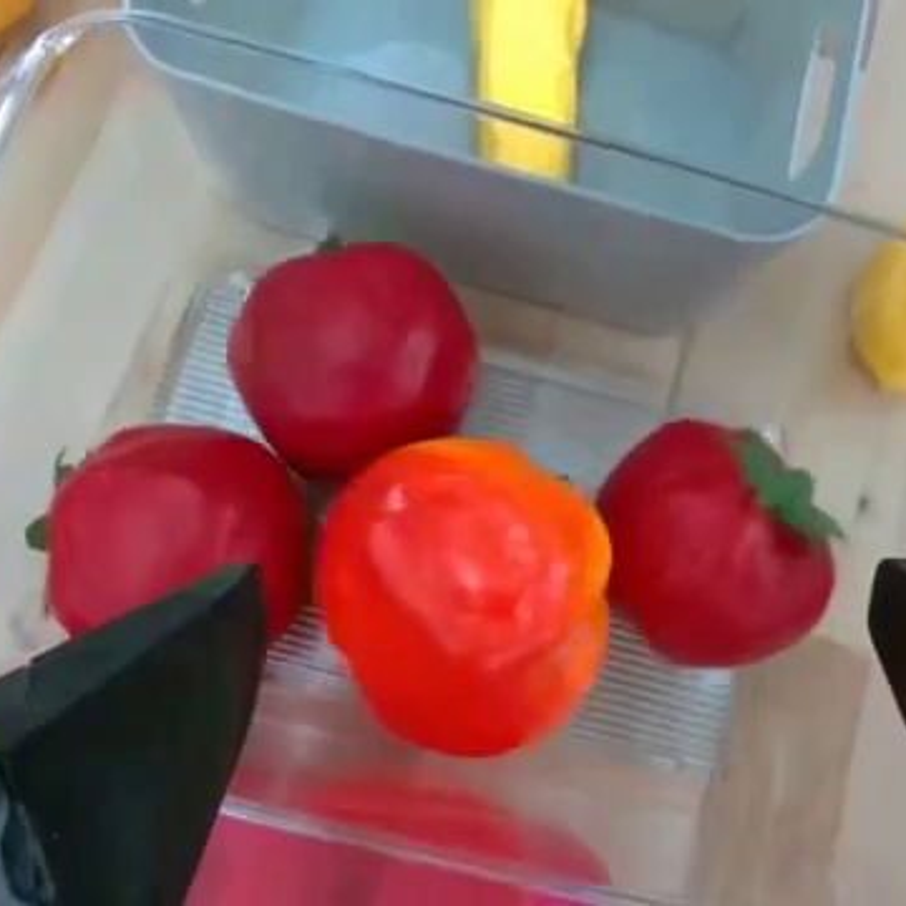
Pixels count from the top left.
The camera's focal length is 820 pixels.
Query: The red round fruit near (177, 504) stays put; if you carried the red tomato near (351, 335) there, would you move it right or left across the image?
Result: left
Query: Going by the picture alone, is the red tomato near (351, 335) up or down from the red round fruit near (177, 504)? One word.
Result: up
